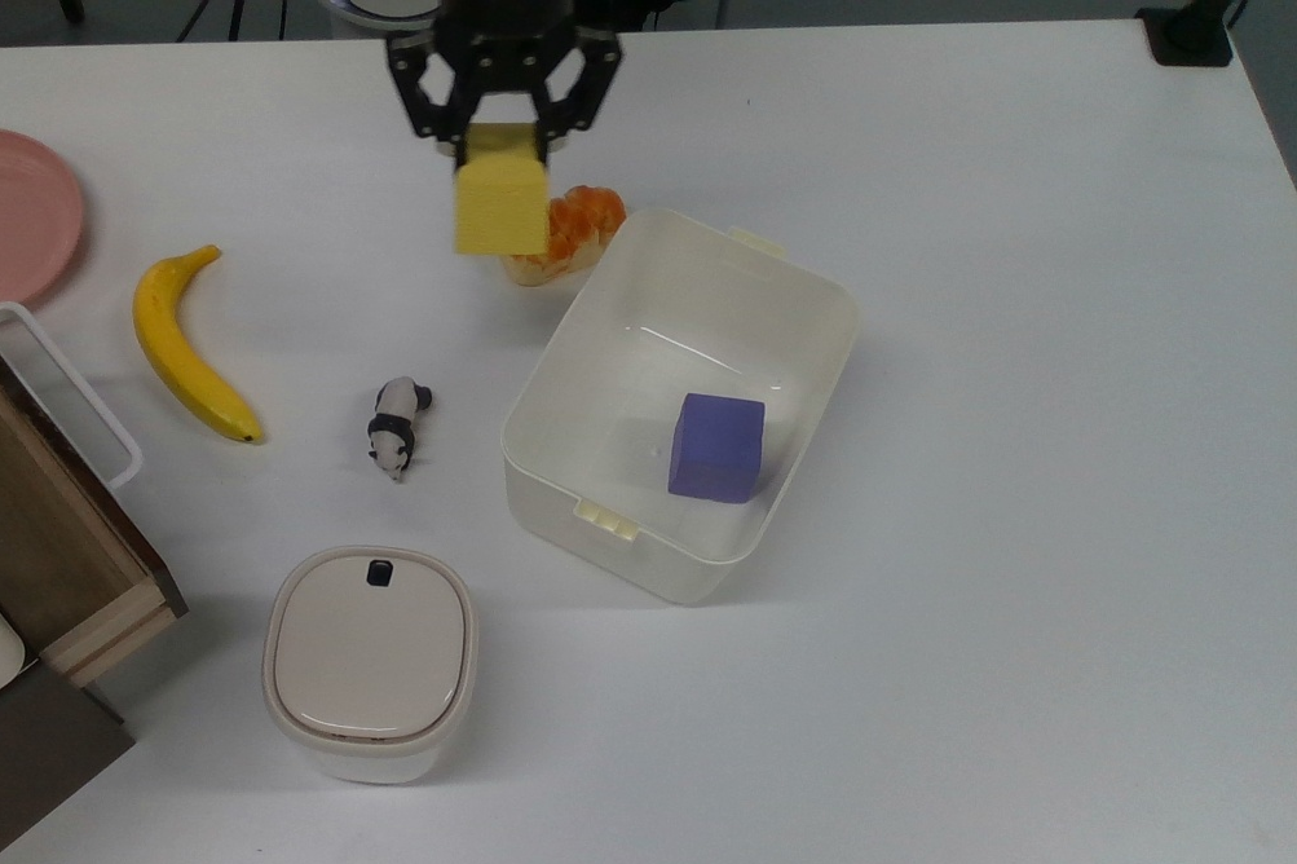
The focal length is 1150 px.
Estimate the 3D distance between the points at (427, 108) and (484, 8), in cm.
8.9
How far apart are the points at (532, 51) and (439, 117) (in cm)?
7.4
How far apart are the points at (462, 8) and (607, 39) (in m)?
0.098
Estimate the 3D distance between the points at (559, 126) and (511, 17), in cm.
10.4
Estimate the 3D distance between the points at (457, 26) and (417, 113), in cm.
6.1
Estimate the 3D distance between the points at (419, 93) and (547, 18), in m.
0.094
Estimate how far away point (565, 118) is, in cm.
71.3
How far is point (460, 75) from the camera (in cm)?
67.7
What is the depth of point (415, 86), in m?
0.676
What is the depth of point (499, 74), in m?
0.677
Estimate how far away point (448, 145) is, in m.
0.720
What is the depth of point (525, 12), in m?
0.618
